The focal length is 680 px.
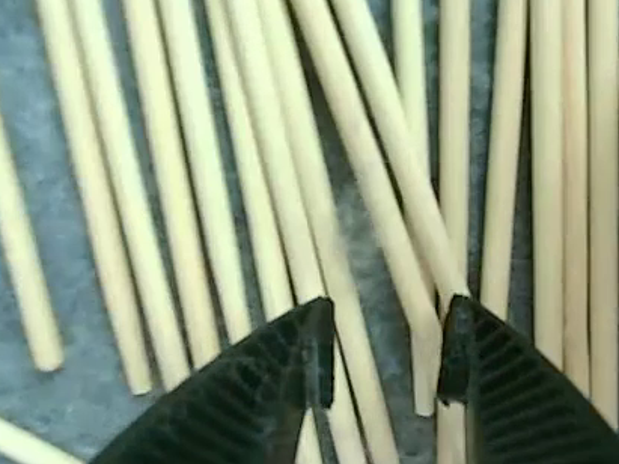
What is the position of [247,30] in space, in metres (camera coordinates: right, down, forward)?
(-0.011, -0.037, 0.125)

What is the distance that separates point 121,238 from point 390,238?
5.4 cm

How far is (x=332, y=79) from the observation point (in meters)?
0.127

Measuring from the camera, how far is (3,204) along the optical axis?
0.453 ft

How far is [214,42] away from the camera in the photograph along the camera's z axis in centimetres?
12.9

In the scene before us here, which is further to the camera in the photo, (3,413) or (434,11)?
(3,413)

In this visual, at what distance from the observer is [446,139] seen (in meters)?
0.132

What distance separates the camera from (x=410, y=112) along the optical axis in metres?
0.130

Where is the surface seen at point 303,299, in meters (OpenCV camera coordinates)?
(-0.001, 0.014, 0.141)

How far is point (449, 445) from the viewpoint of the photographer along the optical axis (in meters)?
0.147

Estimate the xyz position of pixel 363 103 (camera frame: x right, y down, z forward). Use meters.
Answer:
(0.011, -0.026, 0.133)

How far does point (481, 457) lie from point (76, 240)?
0.093m

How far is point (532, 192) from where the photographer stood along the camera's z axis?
0.440 feet

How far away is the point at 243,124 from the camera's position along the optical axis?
13.3 centimetres

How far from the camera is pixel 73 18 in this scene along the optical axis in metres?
0.130

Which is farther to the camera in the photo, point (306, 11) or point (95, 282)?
point (95, 282)

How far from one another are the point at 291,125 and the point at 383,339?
4.9 centimetres

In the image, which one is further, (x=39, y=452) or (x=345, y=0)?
(x=39, y=452)

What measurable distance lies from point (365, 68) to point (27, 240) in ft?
0.244

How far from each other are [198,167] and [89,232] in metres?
0.026

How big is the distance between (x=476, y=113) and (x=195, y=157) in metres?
0.056
